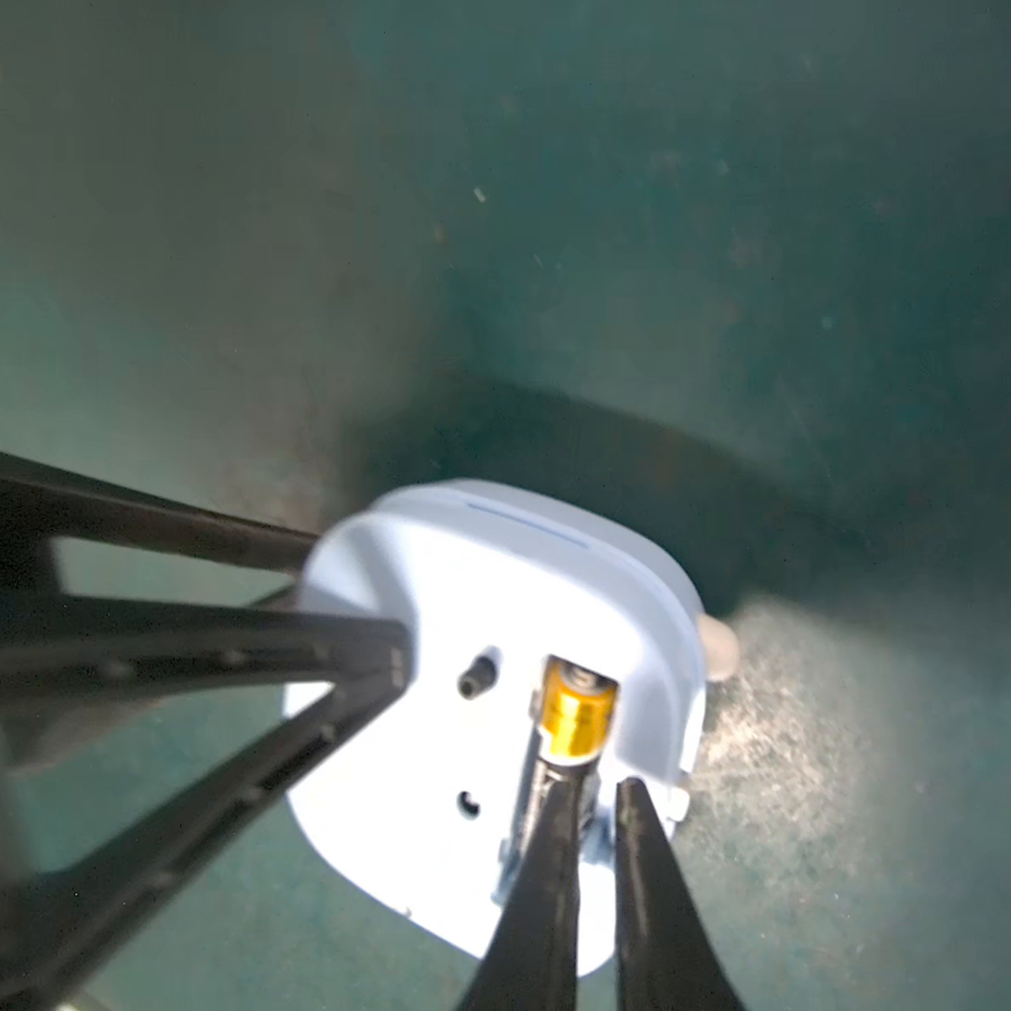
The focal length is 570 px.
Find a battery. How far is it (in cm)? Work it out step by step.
Position in the image: (577, 692)
Edge pixels: (541, 707), (610, 723)
Apparent span = √((610 - 541)² + (723 - 707)²) = 71 px
Real span ≈ 1.3 cm
Depth = focal length · real span / apparent span = 570 · 1.3 / 71 = 10.4 cm
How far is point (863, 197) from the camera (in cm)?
11.8
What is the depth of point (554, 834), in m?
0.084
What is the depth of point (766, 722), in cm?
14.0
